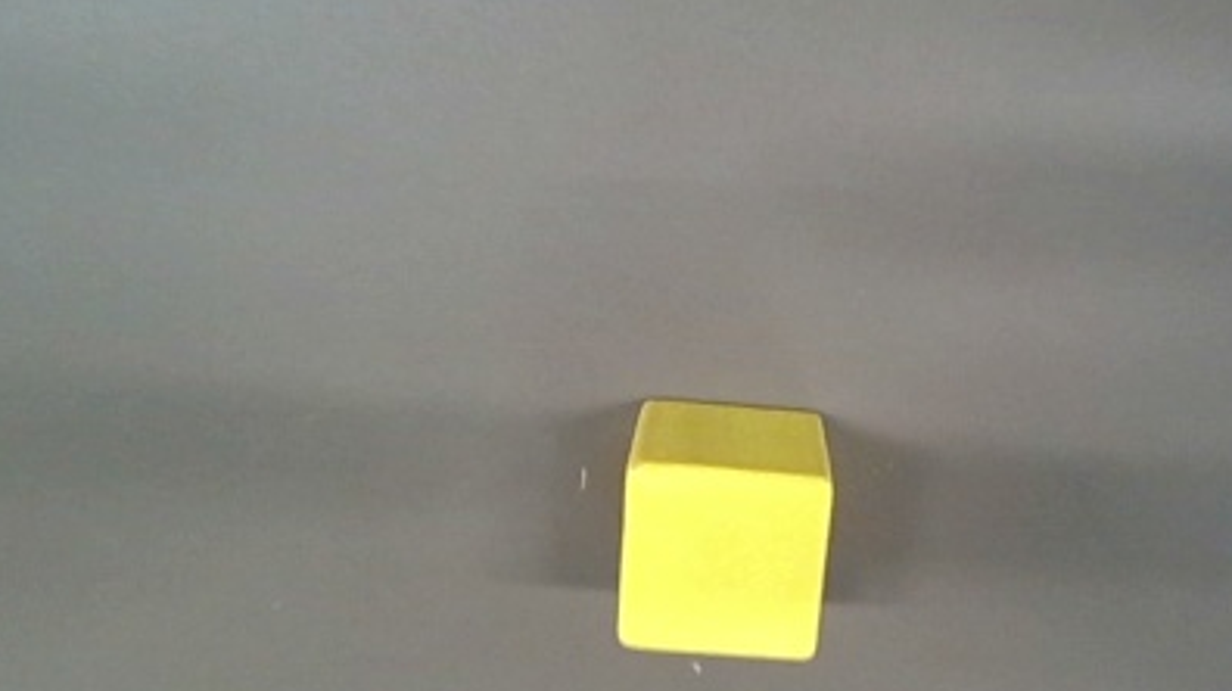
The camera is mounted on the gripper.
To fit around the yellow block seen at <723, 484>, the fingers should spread 5 cm.
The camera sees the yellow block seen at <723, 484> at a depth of 28 cm.
